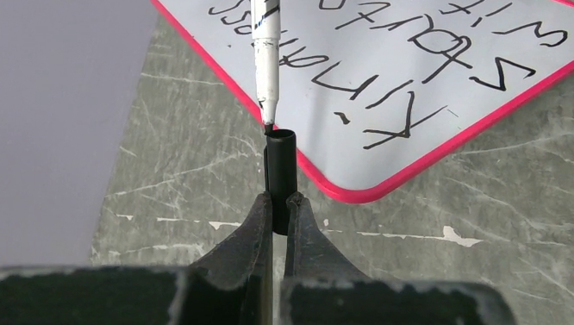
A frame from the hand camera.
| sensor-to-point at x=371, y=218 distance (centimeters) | 37 |
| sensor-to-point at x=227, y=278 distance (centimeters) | 7 |
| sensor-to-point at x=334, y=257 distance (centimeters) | 9 |
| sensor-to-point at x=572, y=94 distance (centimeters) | 30 |
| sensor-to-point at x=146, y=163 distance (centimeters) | 62 |
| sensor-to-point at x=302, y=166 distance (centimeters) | 22 |
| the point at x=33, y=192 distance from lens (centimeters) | 58 |
